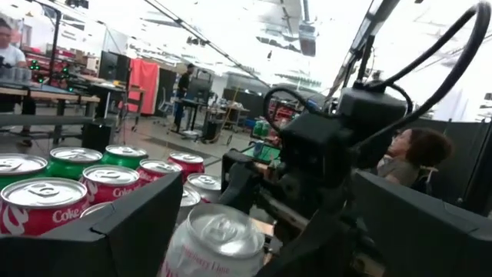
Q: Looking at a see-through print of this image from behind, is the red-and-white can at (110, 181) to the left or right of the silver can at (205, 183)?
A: right
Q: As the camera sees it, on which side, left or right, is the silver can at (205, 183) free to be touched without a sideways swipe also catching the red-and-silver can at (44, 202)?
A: right
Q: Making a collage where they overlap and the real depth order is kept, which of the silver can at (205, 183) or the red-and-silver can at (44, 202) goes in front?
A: the red-and-silver can
